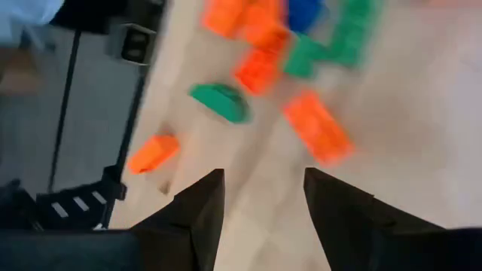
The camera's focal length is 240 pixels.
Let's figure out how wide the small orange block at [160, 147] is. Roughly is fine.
Just about 3 centimeters.
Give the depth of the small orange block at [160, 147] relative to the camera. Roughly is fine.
About 29 centimeters from the camera.
